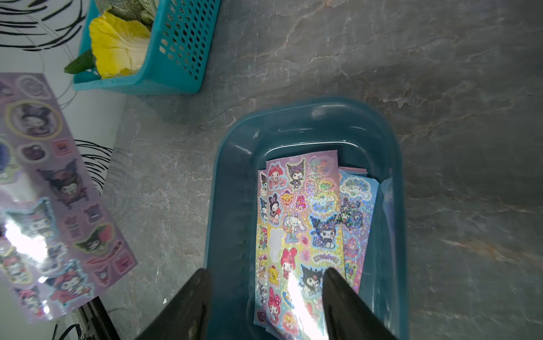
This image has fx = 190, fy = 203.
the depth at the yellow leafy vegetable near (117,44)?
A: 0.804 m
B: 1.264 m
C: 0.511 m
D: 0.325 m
D
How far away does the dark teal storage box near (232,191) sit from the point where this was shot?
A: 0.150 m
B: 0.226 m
B
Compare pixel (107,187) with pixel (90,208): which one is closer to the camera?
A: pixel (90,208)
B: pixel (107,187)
A
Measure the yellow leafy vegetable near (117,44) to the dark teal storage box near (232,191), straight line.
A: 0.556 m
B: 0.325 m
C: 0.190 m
B
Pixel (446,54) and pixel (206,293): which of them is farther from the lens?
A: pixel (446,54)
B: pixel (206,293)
A
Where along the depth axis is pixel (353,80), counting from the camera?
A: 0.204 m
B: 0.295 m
A
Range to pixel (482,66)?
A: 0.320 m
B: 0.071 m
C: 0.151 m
C
